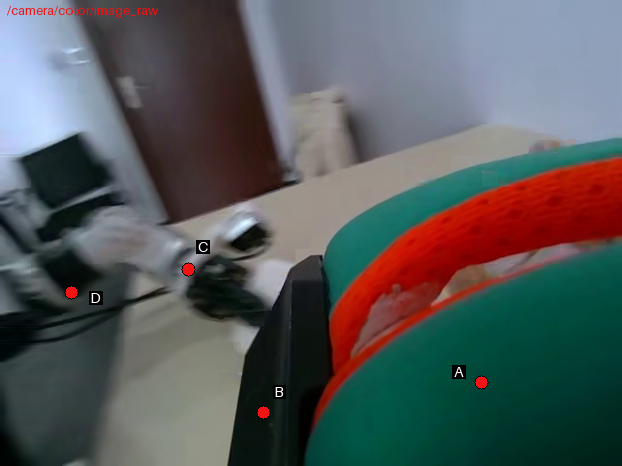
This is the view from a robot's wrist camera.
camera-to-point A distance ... 5.2 cm
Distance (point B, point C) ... 35.8 cm
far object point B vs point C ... Point C
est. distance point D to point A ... 45.4 cm
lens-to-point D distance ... 41.0 cm
